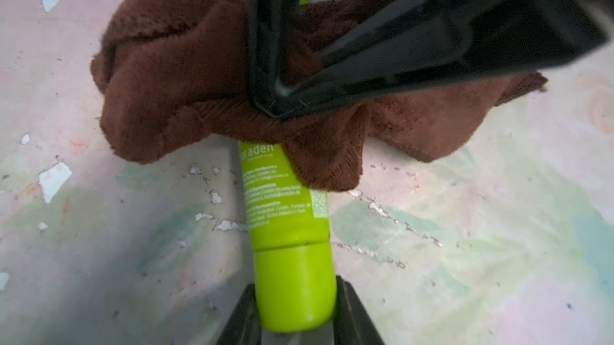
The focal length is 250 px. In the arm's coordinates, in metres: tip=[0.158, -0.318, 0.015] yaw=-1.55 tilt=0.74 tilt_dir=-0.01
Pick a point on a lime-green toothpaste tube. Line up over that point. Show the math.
Lime-green toothpaste tube: at (283, 200)
Spot straight below the gripper: (297, 282)
Offset right in the image ≈ -0.005 m
Offset up in the image ≈ 0.028 m
Image right, in the arm's axes = (cos(yaw), sin(yaw)) = (cos(-1.55), sin(-1.55)) = (0.021, -1.000)
Image up, in the arm's axes = (-sin(yaw), cos(yaw)) = (1.000, 0.021)
Move = offset right × image right + offset up × image up = -0.005 × (0.021, -1.000) + 0.028 × (1.000, 0.021) = (0.028, 0.006) m
New position = tip + move = (0.158, -0.318) + (0.028, 0.006) = (0.186, -0.312) m
Distance to move = √(0.028² + 0.006²) = 0.029 m
Lined up before moving (within 0.02 m)? 0.029 ≥ 0.02, so no
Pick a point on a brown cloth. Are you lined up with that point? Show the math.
Brown cloth: at (180, 73)
Spot straight below the gripper: (297, 282)
Offset right in the image ≈ -0.036 m
Offset up in the image ≈ 0.061 m
Image right, in the arm's axes = (cos(yaw), sin(yaw)) = (cos(-1.55), sin(-1.55)) = (0.021, -1.000)
Image up, in the arm's axes = (-sin(yaw), cos(yaw)) = (1.000, 0.021)
Move = offset right × image right + offset up × image up = -0.036 × (0.021, -1.000) + 0.061 × (1.000, 0.021) = (0.060, 0.037) m
New position = tip + move = (0.158, -0.318) + (0.060, 0.037) = (0.218, -0.281) m
Distance to move = √(0.060² + 0.037²) = 0.070 m
Lined up (within 0.02 m)? 0.070 ≥ 0.02, so no
